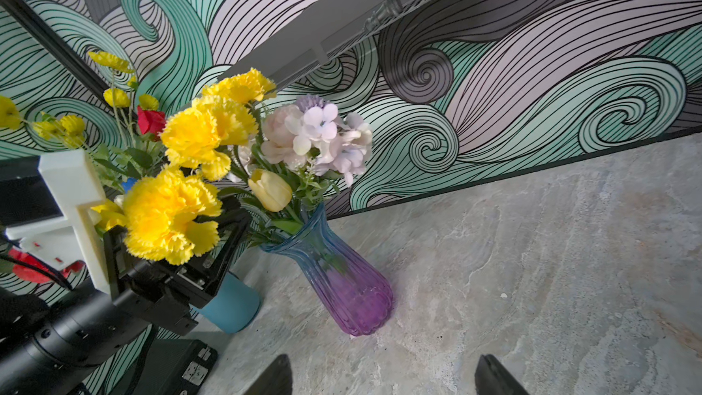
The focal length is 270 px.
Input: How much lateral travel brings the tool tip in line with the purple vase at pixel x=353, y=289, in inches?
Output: 1.6 in to the left
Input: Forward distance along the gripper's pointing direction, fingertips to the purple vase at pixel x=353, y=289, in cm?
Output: 24.9 cm
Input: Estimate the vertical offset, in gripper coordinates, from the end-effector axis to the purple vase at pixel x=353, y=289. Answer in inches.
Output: 7.0 in down
